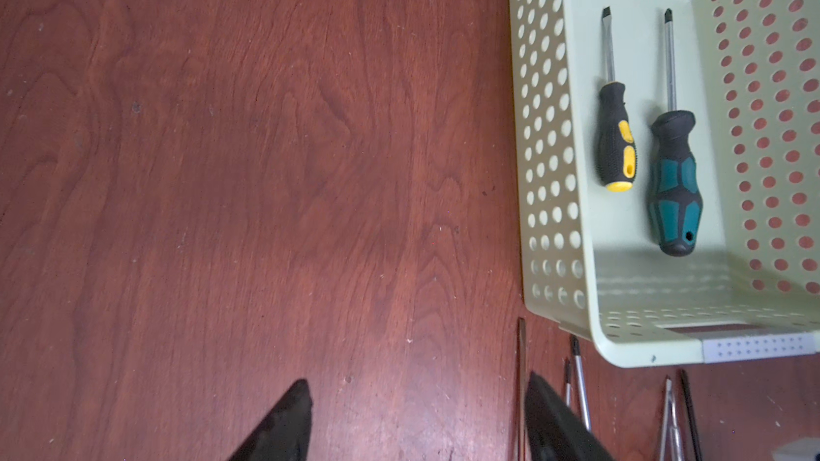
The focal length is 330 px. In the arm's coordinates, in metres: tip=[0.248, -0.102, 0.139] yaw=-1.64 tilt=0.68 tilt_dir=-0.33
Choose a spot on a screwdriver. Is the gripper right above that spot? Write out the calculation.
Screwdriver: pixel (676, 206)
Going straight down, the gripper lands at: (377, 319)
Gap right in the image ≈ 0.217 m
Gap up in the image ≈ 0.074 m
Image right, in the arm's axes = (cos(yaw), sin(yaw)) = (cos(-1.64), sin(-1.64)) = (-0.069, -0.998)
Image up, in the arm's axes = (-sin(yaw), cos(yaw)) = (0.998, -0.069)
Move = gap right × image right + gap up × image up = 0.217 × (-0.069, -0.998) + 0.074 × (0.998, -0.069) = (0.059, -0.222) m
New position = tip + move = (0.248, -0.102) + (0.059, -0.222) = (0.307, -0.324) m
Distance to move = √(0.059² + (-0.222)²) = 0.230 m
Lined up (within 0.02 m)? 0.230 ≥ 0.02, so no
